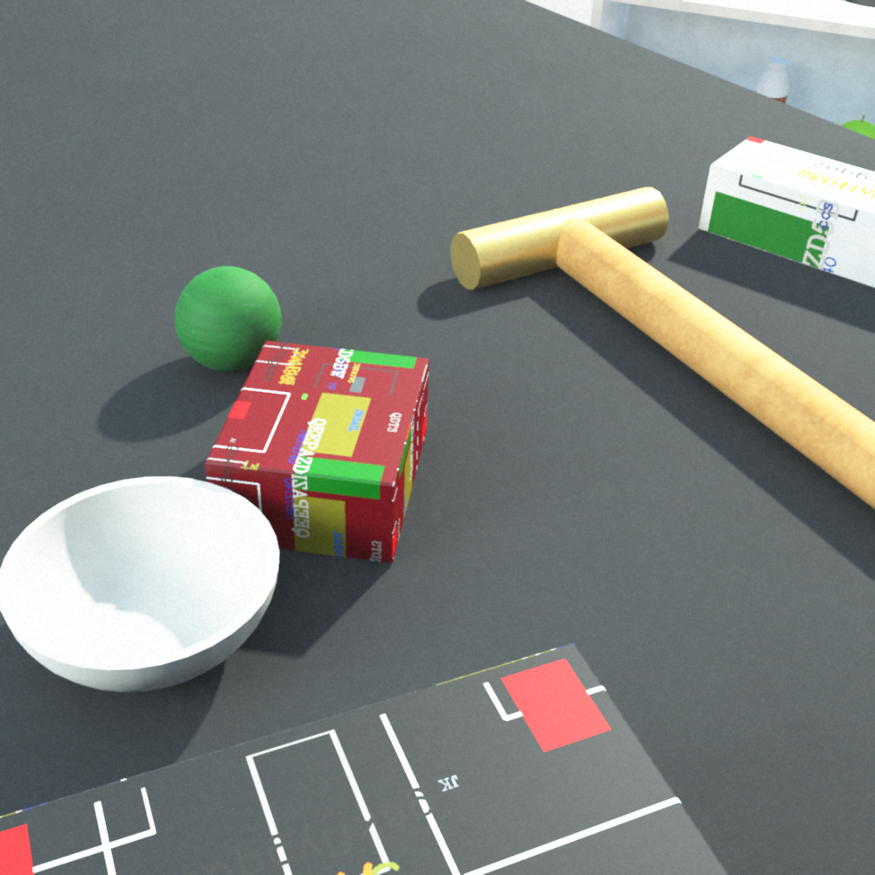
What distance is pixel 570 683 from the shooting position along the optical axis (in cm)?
26.5

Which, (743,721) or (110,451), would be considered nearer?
(743,721)

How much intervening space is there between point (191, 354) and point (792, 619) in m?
0.25

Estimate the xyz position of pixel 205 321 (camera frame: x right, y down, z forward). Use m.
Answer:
(-0.091, -0.045, 0.440)

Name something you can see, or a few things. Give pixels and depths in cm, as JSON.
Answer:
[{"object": "box", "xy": [326, 446], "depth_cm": 37.4}, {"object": "hammer", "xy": [674, 320], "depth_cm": 47.4}]

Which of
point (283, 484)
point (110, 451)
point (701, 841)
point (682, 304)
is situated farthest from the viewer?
point (682, 304)

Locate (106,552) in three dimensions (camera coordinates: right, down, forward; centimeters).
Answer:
(-10.7, 3.7, 36.6)

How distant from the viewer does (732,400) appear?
0.46 meters

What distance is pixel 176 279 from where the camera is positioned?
0.53 metres

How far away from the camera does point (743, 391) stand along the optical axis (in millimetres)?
445

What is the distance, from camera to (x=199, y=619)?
35.4cm

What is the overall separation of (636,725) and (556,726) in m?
0.09

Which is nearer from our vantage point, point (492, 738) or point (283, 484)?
point (492, 738)

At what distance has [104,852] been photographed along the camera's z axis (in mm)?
226

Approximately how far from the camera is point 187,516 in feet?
1.22

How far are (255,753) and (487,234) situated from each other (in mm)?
322

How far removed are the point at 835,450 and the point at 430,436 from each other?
5.93 inches

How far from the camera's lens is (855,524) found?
1.333 feet
